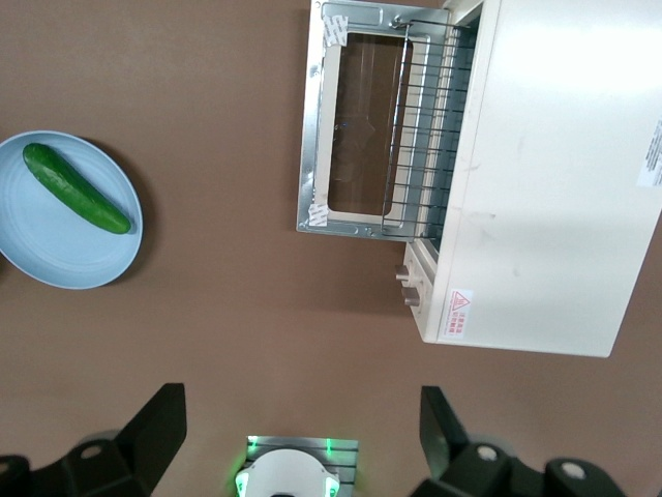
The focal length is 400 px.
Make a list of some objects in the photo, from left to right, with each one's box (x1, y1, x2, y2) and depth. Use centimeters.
- light blue plate: [0, 130, 143, 289]; 58.5 cm
- green cucumber: [23, 143, 131, 234]; 52.2 cm
- white toaster oven: [298, 0, 662, 356]; 35.4 cm

